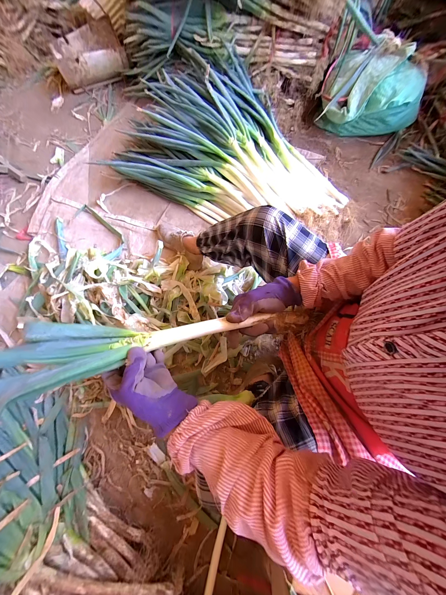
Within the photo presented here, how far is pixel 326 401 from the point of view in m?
0.378

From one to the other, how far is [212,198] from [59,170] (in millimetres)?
693

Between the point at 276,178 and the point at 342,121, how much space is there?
0.487 meters

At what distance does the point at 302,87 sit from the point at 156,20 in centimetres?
64.8

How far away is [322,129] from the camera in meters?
1.048

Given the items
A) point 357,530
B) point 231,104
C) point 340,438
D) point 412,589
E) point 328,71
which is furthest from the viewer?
point 328,71

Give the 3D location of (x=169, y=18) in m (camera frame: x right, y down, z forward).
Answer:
(-0.208, -1.098, 0.823)

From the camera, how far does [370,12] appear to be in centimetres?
98.5

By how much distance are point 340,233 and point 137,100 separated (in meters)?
1.174

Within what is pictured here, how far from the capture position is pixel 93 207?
2.933ft

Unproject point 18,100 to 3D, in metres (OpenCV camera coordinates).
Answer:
(-1.054, -1.015, 1.076)

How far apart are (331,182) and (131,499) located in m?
1.391

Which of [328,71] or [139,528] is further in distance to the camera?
[328,71]

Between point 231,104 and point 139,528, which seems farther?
point 231,104

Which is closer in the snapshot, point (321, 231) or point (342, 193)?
point (321, 231)

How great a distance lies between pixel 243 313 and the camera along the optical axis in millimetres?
351

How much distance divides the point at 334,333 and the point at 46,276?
2.852 feet

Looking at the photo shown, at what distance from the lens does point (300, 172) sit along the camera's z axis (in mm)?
889

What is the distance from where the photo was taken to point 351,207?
89.9cm

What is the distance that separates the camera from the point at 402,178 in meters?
0.972

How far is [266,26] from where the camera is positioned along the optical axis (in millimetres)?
822

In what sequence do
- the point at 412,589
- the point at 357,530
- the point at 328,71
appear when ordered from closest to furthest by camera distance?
the point at 412,589 < the point at 357,530 < the point at 328,71

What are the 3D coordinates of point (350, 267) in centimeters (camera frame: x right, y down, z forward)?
(22.1, -5.2, 36.5)
